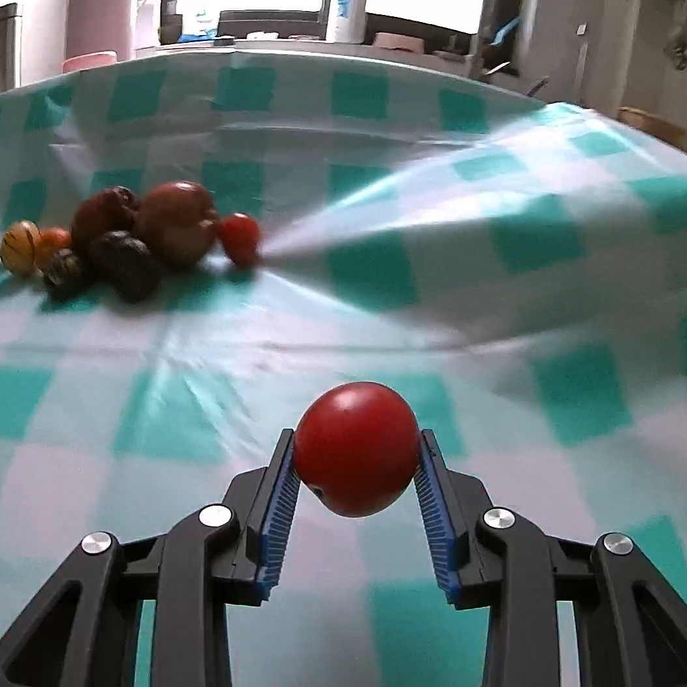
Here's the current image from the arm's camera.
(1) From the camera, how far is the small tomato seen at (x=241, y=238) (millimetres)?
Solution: Maybe 281 mm.
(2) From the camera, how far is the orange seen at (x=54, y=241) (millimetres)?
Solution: Maybe 248 mm.
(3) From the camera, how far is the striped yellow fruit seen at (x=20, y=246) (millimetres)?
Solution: Maybe 238 mm.
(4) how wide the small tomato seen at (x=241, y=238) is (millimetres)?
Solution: Best guess: 32 mm.
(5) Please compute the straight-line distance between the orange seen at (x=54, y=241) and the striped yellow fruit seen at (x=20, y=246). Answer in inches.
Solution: It's about 1.4 in.
